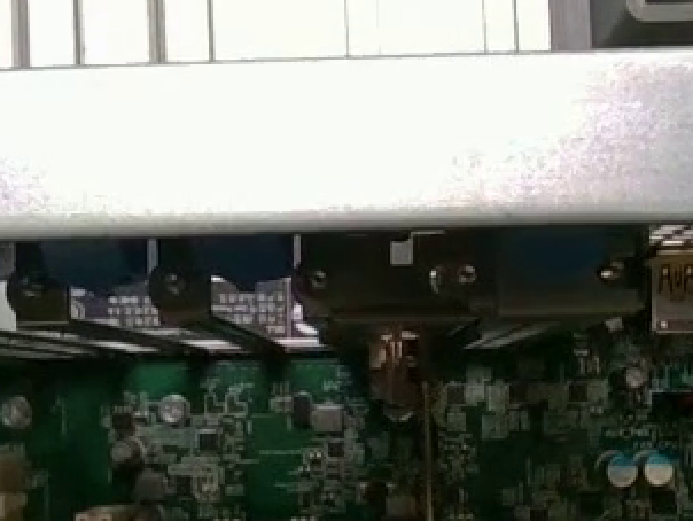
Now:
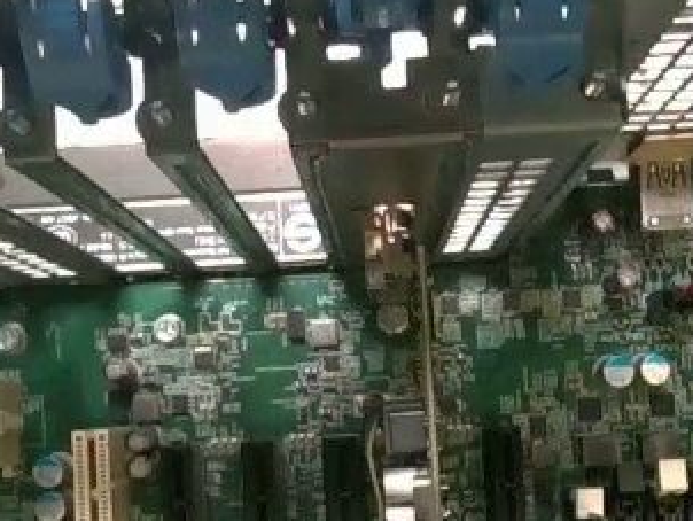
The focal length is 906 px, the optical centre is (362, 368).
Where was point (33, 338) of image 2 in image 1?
[38, 412]
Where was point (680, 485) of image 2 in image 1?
out of view
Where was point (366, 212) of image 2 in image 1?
[372, 336]
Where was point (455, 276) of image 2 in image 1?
[462, 366]
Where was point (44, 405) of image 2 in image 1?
[48, 479]
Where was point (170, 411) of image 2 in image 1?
[174, 491]
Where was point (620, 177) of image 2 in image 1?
hidden
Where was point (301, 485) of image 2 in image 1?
out of view
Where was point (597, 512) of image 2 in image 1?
out of view
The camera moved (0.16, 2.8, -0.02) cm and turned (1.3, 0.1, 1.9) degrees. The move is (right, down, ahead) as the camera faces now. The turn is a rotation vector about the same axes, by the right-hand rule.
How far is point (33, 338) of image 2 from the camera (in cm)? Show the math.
Same point in image 1: (38, 412)
Lens distortion: small
Without the rotation = (38, 412) rotated by (-1.3, -0.1, -1.9) degrees = (38, 443)
Disparity in y = 443 - 338 = 105 px
Pixels from centre = 443 - 368 = 75 px
Depth = (focal length * move down - pixels from centre * move ahead) / disparity = (906 * 2.8 - 75 * (-0.02)) / 105 = (2536.8 - (-1.5)) / 105 = 2538.3 / 105 = 24.2 cm
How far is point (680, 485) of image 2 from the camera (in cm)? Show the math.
Same point in image 1: out of view, so can't triangulate
Depth: about 21.4 cm
